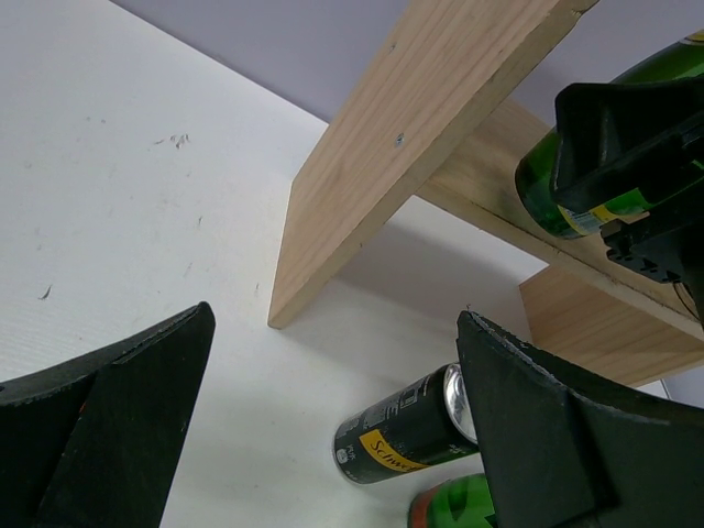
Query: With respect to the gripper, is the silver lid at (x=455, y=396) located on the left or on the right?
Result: Right
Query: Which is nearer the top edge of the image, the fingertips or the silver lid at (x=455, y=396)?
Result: The fingertips
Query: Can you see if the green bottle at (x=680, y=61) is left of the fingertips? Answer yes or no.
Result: No
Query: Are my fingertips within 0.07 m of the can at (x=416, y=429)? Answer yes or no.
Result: No
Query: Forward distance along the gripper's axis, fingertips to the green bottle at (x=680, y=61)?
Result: 0.114 m
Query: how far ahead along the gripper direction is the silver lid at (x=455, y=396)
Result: 0.028 m
